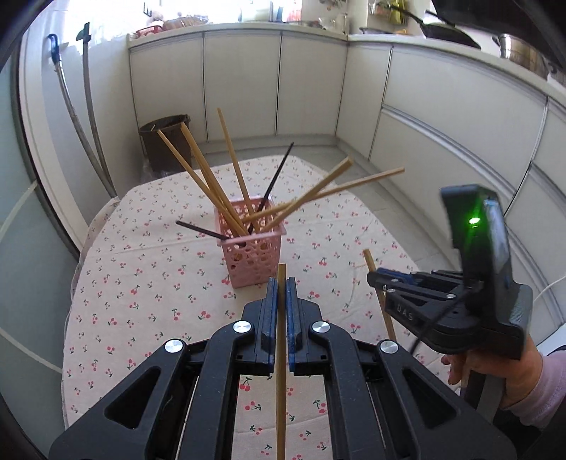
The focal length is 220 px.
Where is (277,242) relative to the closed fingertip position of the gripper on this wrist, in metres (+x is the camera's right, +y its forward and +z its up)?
(-0.006, 0.119, 0.022)

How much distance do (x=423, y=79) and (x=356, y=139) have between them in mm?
570

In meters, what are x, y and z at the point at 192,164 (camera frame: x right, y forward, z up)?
(-0.502, 1.093, 0.368)

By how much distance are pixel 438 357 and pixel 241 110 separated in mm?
1267

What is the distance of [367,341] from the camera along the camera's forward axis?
241mm

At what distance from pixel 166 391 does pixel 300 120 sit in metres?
1.351

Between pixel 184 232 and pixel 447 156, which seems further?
pixel 447 156

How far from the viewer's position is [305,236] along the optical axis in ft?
1.240

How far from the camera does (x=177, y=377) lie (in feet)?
0.170

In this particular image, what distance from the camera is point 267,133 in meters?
1.200

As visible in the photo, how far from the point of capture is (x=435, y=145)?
0.618m

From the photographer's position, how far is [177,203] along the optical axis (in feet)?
1.370

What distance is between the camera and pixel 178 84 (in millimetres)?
830

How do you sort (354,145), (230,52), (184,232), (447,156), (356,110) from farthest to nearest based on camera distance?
(354,145) > (356,110) > (230,52) > (447,156) > (184,232)

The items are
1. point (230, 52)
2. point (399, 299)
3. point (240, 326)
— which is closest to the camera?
point (240, 326)

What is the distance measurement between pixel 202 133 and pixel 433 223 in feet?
4.015

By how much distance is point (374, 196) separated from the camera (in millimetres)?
963

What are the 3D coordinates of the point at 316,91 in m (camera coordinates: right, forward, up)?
(0.193, 1.069, 0.806)

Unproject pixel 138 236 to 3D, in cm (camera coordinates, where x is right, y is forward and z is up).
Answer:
(-27.6, 35.0, -1.1)

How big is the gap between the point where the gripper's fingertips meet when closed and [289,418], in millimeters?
174

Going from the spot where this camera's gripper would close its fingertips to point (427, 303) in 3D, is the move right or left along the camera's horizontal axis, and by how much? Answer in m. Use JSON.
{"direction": "right", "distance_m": 0.108}

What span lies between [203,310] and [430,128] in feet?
2.942

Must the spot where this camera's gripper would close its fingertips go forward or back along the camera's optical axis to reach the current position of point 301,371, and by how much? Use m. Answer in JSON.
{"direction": "back", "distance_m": 0.064}

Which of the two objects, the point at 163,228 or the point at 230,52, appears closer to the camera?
the point at 163,228

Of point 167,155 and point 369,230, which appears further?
point 167,155

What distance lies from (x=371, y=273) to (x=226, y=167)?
443 millimetres

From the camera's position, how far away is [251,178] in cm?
49.7
